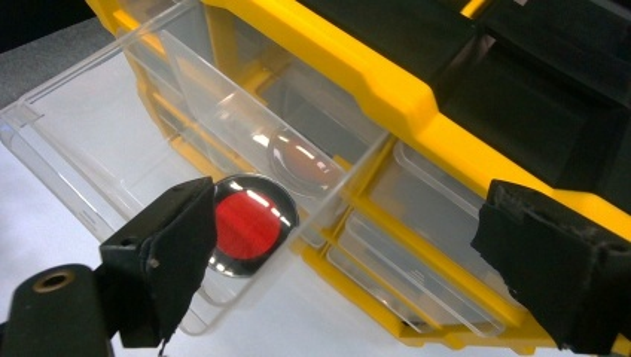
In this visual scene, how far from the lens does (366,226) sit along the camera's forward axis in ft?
0.71

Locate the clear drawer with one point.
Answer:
[149, 140]

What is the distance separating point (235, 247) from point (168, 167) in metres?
0.30

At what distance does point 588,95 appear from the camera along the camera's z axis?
134mm

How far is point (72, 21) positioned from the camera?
1.13 metres

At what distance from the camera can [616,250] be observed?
0.200 feet

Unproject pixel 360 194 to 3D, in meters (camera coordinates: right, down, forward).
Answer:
(0.030, 0.010, 0.205)

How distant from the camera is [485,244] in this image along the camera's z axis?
91mm

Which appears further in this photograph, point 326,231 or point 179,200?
point 326,231

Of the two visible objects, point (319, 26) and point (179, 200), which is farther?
point (319, 26)

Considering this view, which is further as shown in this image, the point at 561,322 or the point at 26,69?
the point at 26,69

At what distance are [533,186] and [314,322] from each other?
313 millimetres

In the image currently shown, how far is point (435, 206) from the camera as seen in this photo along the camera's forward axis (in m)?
0.17

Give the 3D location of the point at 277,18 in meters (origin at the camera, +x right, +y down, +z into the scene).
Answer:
(-0.015, -0.067, 0.135)

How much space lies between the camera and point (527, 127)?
0.13m

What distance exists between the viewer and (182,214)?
74 millimetres

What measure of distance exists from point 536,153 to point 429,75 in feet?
0.17

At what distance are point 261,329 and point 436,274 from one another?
0.778ft

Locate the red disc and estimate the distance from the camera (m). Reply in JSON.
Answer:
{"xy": [249, 226], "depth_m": 0.184}
